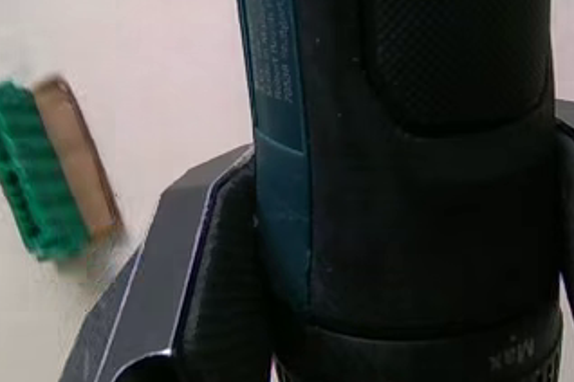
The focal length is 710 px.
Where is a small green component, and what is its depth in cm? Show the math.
Pixel: (27, 168)
Endpoints: (1, 183), (58, 160)
Span in pixels = √((58 - 1)² + (183 - 160)²) = 61 px
Real span ≈ 1.6 cm
Depth = focal length × real span / span in pixels = 710 × 1.6 / 61 = 18.6 cm
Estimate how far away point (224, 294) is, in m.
0.073
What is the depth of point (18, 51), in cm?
19.5
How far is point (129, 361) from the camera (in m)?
0.061
